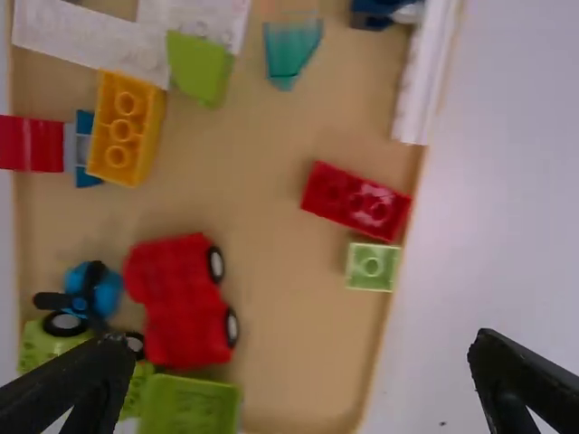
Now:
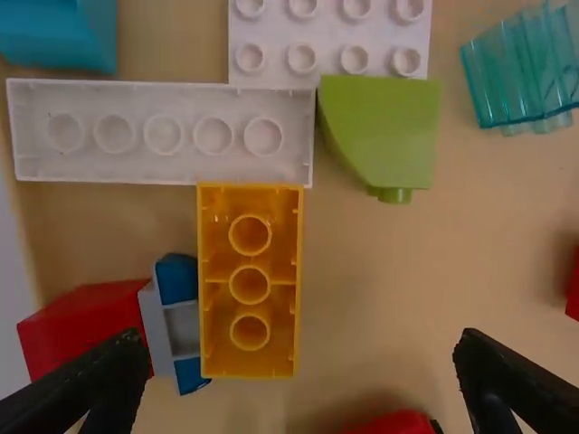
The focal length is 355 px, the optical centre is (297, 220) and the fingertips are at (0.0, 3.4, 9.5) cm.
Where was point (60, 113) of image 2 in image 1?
[42, 10]
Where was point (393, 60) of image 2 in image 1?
[222, 33]
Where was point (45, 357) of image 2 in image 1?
[8, 150]
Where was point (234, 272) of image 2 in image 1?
[114, 122]
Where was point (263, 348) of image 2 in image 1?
[122, 168]
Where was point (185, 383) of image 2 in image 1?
[80, 181]
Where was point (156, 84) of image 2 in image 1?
[95, 12]
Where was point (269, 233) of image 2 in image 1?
[135, 105]
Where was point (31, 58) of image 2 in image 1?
out of view
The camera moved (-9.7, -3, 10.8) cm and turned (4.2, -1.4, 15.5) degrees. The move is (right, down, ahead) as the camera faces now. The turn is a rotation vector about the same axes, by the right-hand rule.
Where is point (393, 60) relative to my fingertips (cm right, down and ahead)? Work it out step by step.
Match in image 1: (222, 33)
Lens distortion: small
With the camera's turn undone = (222, 33) rotated by (-4.2, 1.4, -15.5) degrees = (191, 90)
Shift in x = 191 - 393 = -202 px
Pixels from centre = 191 - 297 = -106 px
Depth = (focal length * move right - pixels from centre * move ahead) / shift = (355 * (-9.7) - (-106) * 10.8) / (-202) = (-3443.5 - (-1144.8)) / (-202) = -2298.7 / (-202) = 11.4 cm
Right of the camera = (x - centre x) * depth / focal length = (393 - 297) * 11.4 / 355 = 3.1 cm
Down from the camera = (y - centre y) * depth / focal length = (60 - 220) * 11.4 / 355 = -5.1 cm
Offset = (right, down, depth) - fingertips = (3.1, -5.1, 11.4) - (0.0, 3.4, 9.5) = (3.1, -8.5, 1.9) cm
Between the fingers? no
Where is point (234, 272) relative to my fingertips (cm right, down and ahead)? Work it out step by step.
Match in image 1: (114, 122)
Lens distortion: small
With the camera's turn undone = (114, 122) rotated by (-4.2, 1.4, -15.5) degrees = (111, 200)
Shift in x = 111 - 234 = -123 px
Pixels from centre = 111 - 297 = -186 px
Depth = (focal length * move right - pixels from centre * move ahead) / shift = (355 * (-9.7) - (-186) * 10.8) / (-123) = (-3443.5 - (-2008.8)) / (-123) = -1434.7 / (-123) = 11.7 cm
Right of the camera = (x - centre x) * depth / focal length = (234 - 297) * 11.7 / 355 = -2.1 cm
Down from the camera = (y - centre y) * depth / focal length = (272 - 220) * 11.7 / 355 = 1.7 cm
Offset = (right, down, depth) - fingertips = (-2.1, 1.7, 11.7) - (0.0, 3.4, 9.5) = (-2.1, -1.7, 2.2) cm
Between the fingers? no
